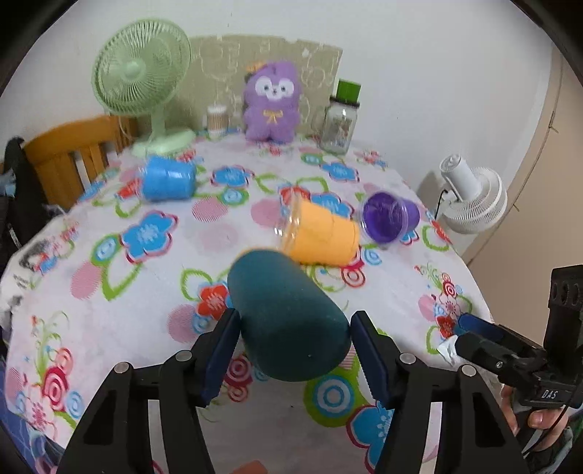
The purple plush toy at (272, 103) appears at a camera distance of 43.1 centimetres.
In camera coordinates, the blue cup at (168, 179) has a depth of 26.2 centimetres.
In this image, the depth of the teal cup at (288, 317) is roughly 10.3 centimetres.
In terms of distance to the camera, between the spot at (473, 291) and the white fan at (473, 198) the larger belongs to the white fan at (473, 198).
